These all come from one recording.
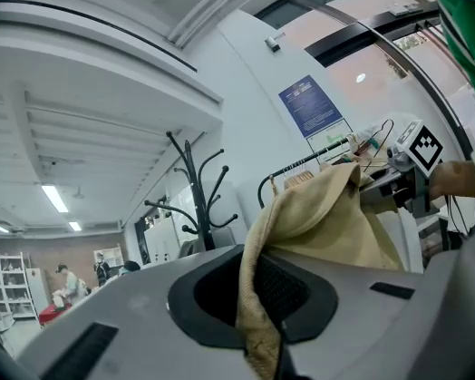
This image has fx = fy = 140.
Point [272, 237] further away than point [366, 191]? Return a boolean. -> false
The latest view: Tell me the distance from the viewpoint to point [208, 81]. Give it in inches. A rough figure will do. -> 58 in
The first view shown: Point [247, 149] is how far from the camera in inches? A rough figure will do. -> 45 in
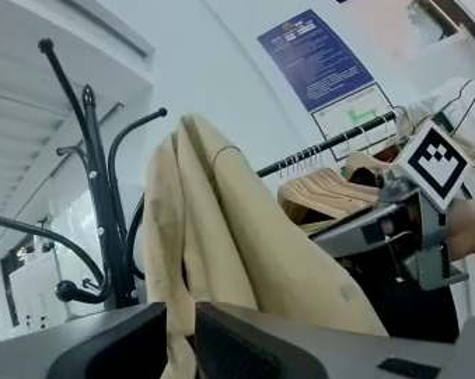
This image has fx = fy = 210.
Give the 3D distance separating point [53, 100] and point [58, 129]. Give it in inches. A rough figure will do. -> 13 in
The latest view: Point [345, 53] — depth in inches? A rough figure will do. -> 31 in
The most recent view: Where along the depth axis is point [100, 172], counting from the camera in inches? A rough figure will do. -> 11 in
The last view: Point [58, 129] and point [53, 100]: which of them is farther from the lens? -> point [58, 129]
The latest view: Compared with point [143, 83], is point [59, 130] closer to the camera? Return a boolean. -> false
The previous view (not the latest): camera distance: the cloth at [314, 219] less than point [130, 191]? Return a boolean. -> true
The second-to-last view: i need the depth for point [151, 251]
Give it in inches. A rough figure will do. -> 56 in
